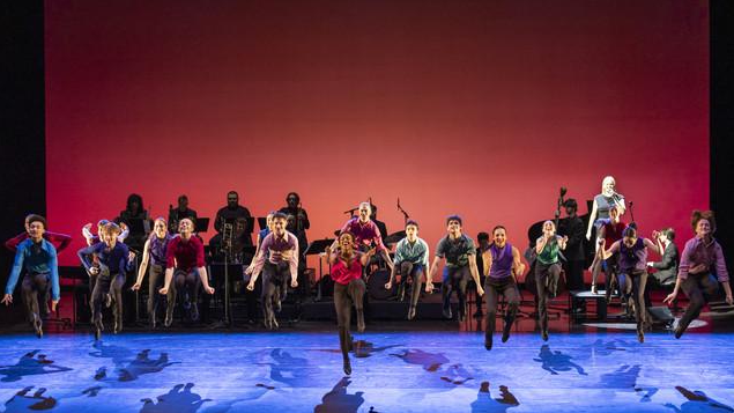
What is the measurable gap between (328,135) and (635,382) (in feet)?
29.2

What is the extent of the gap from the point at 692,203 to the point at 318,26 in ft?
26.7

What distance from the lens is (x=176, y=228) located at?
1269 cm

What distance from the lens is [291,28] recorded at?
1532 cm

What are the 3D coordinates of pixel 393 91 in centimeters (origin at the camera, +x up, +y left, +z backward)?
(229, -53, -1530)

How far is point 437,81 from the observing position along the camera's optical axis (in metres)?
15.2

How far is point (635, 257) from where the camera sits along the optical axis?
9581mm

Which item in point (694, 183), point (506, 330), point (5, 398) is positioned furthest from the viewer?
point (694, 183)

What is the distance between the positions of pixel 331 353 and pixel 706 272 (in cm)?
456

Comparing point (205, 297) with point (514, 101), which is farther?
point (514, 101)

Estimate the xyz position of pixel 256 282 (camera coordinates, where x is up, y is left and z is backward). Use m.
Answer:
(-1.21, 1.76, -12.12)

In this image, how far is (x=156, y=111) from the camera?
1559 cm

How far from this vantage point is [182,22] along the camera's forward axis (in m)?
15.3

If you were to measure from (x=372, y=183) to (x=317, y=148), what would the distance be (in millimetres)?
1328

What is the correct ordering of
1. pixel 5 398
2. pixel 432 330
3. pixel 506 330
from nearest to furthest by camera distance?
pixel 5 398 < pixel 506 330 < pixel 432 330

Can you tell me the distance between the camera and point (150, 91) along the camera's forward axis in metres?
15.5

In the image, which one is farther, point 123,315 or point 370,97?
point 370,97

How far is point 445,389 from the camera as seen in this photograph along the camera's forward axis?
7.72 metres

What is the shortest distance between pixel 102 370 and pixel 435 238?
789cm

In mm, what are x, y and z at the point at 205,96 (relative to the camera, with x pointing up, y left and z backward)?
(2227, 3281, -15519)

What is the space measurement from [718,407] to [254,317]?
281 inches

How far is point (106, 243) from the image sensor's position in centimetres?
1044

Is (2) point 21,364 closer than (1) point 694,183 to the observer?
Yes
